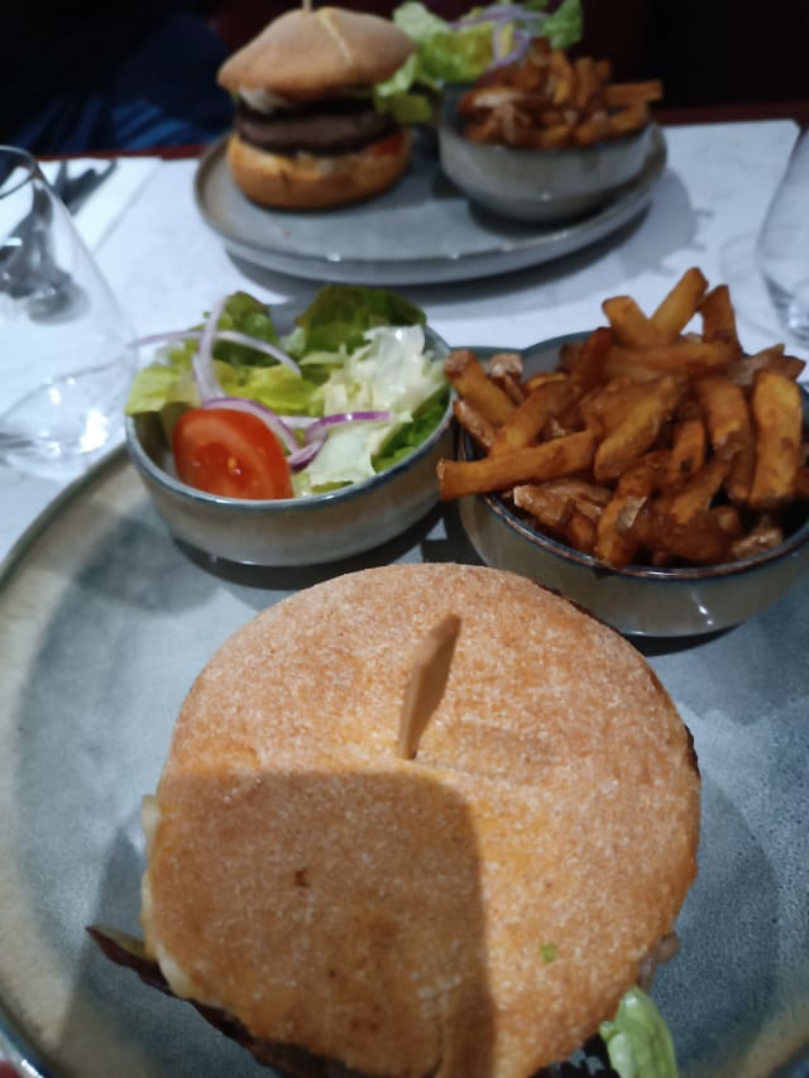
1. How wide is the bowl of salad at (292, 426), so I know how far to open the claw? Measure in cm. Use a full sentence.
The real width of the bowl of salad at (292, 426) is roughly 11.7 centimetres.
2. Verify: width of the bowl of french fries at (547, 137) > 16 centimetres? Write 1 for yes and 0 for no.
0
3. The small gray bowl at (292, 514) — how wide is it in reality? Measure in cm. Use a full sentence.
The real-world width of the small gray bowl at (292, 514) is close to 9.4 centimetres.
